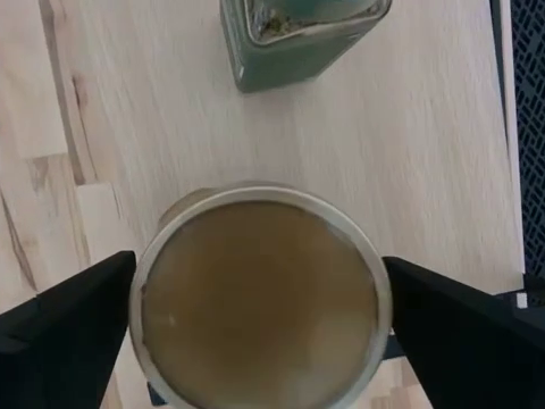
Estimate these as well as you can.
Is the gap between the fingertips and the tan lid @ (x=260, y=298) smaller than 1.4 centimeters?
no
